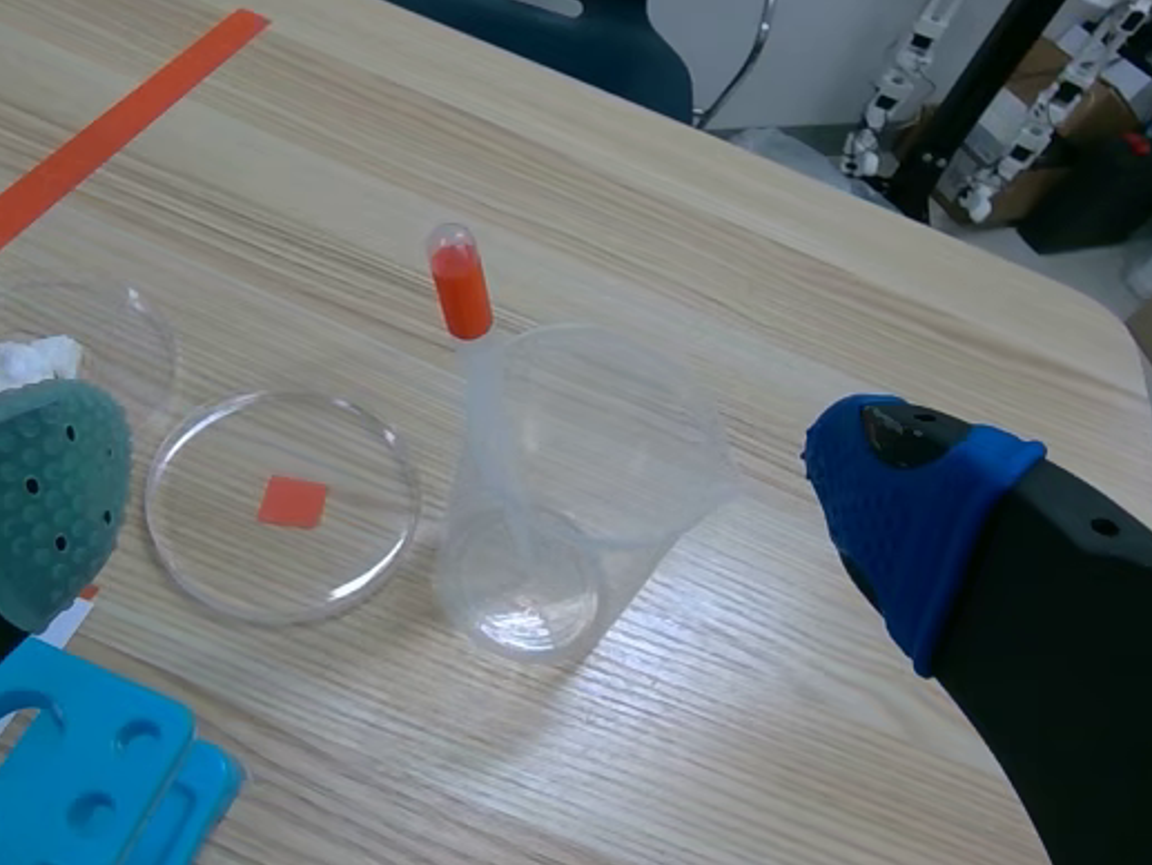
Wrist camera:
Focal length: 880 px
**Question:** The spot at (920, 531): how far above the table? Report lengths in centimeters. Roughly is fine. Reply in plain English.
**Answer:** It's 21 cm up.

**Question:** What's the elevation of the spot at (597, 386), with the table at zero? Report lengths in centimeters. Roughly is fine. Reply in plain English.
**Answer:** Its height is 9 cm.

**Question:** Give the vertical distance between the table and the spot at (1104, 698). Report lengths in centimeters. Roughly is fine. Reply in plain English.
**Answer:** Its height is 22 cm.

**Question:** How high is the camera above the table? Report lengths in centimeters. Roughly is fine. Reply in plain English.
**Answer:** It's 28 cm up.

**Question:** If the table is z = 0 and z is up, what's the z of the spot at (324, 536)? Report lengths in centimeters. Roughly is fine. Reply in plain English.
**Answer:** It's 0 cm up.

